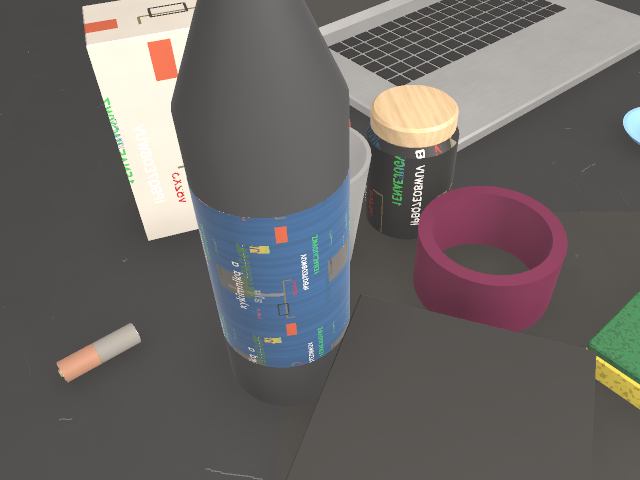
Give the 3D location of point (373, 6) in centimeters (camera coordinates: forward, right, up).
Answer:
(71.4, 6.2, 27.1)

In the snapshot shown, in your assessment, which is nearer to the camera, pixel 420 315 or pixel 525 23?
pixel 420 315

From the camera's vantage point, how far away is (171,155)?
1.404 feet

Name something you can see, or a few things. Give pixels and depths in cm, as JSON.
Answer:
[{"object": "jar", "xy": [409, 156], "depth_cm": 40.3}, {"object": "laptop", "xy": [474, 51], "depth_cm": 64.4}]

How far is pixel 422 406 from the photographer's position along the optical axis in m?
0.31

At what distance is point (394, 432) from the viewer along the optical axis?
303mm

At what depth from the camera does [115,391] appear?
1.238 ft

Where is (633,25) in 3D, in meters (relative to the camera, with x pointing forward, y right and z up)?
(0.674, 0.344, 0.235)

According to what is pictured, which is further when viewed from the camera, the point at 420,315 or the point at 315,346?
the point at 420,315

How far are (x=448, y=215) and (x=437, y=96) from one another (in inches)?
3.22

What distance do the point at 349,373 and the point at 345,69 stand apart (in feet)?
1.27

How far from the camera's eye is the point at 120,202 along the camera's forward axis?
1.664 ft

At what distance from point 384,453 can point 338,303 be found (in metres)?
0.08

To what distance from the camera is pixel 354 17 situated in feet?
2.30

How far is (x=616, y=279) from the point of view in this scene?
16.78 inches

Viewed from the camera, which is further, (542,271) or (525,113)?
(525,113)

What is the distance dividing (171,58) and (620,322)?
1.041ft

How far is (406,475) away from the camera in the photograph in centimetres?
28.8
